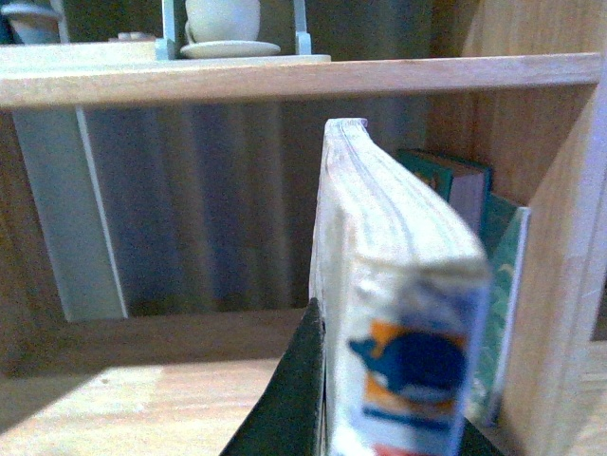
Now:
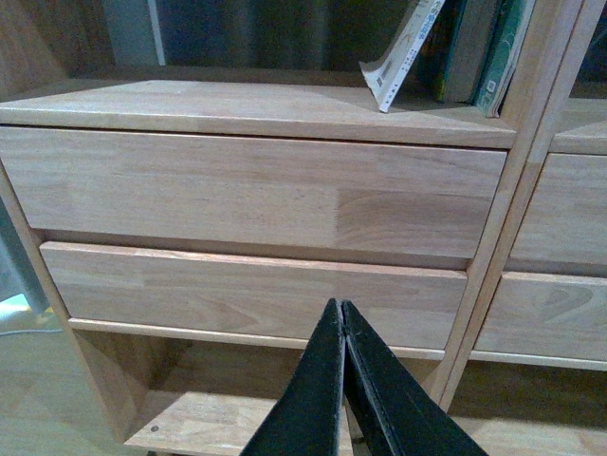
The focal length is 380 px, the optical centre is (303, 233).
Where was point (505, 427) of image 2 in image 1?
out of view
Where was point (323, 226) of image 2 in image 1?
out of view
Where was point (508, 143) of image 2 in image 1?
out of view
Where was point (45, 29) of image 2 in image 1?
out of view
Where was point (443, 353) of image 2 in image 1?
out of view
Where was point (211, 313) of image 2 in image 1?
out of view
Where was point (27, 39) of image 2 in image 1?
out of view
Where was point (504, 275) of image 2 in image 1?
out of view
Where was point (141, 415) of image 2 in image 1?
out of view
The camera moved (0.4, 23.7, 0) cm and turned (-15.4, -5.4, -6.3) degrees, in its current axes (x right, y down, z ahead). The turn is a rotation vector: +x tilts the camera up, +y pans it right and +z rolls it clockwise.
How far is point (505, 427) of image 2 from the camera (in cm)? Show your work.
Same point in image 1: out of view, so can't triangulate
Depth ~ 79.4 cm
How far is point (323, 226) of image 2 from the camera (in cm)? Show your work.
Same point in image 1: out of view, so can't triangulate
Depth ~ 44.2 cm
